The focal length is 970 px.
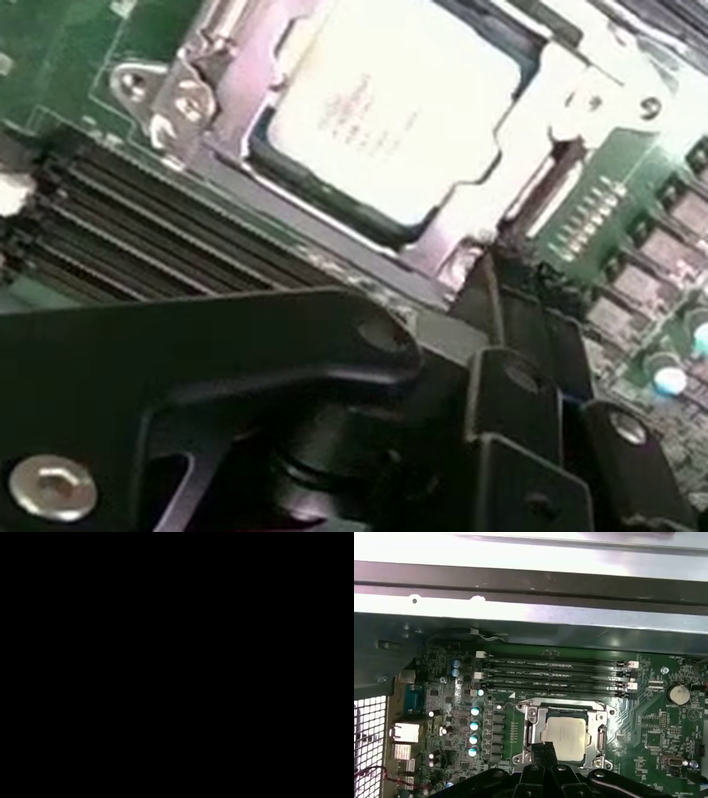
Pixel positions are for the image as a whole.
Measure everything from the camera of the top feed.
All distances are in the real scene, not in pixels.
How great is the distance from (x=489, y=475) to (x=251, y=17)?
133 millimetres

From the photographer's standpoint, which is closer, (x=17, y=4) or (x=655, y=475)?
(x=655, y=475)

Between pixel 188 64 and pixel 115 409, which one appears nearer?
pixel 115 409

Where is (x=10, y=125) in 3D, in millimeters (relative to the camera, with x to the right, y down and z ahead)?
(-73, -30, 219)

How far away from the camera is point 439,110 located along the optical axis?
0.202 metres

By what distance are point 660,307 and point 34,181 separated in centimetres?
14.3

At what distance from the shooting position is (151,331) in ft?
0.313

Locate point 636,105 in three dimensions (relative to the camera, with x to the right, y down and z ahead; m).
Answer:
(0.060, -0.034, 0.205)

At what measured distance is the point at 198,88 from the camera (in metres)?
0.207

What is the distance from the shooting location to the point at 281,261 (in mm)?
225

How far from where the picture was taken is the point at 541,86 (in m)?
0.198

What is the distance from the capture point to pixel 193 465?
0.095m

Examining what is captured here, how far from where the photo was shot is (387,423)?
10.7 cm

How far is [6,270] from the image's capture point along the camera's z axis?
0.222m

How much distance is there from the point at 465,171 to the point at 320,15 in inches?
1.70

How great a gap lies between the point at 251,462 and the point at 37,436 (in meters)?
0.035

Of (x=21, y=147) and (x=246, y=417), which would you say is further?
(x=21, y=147)
